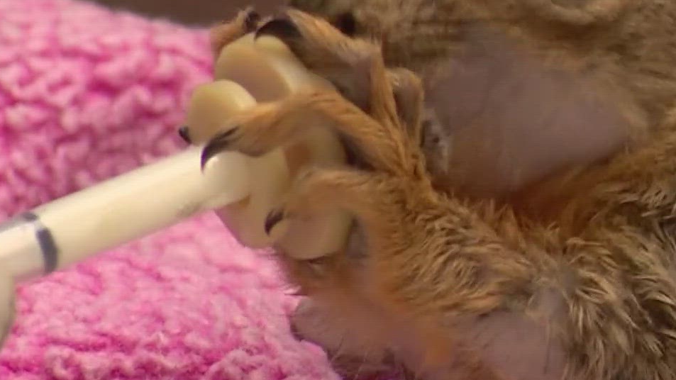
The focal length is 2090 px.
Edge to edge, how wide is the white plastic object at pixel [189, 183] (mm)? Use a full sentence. A grasp on the white plastic object at pixel [189, 183] requires a jaw opening of about 16 millimetres.
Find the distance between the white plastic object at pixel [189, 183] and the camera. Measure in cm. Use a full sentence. The estimated depth of the white plastic object at pixel [189, 183] from the camera is 20 centimetres.
